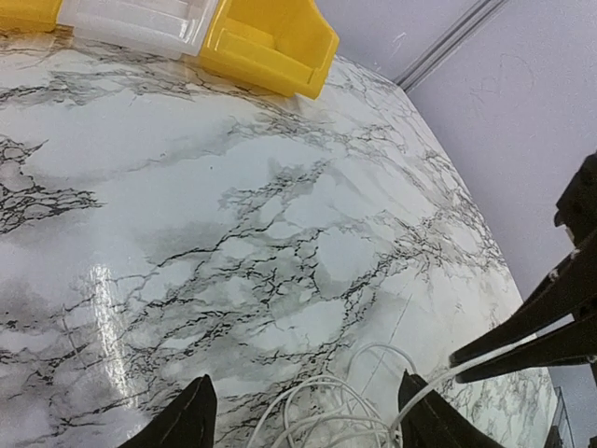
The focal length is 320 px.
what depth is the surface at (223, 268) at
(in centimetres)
Around 17.0 centimetres.

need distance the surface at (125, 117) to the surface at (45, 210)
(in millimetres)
87 millimetres

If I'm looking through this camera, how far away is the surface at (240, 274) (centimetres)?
I'd say 17.5 centimetres.

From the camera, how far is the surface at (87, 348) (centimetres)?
About 10.9 centimetres.

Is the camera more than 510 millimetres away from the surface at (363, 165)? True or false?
false

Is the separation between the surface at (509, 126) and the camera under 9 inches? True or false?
false

